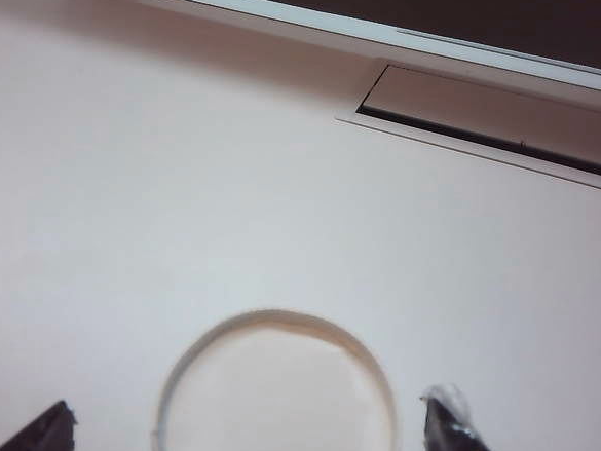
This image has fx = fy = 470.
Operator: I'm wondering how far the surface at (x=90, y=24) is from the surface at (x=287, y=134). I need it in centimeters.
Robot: 26 cm
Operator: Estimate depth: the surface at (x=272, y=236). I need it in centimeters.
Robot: 26 cm
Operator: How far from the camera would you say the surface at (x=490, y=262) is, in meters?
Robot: 0.26 m
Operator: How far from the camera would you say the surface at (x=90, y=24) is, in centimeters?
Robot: 45 cm
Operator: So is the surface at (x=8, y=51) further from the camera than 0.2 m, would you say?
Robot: Yes
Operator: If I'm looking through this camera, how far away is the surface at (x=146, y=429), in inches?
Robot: 7 in
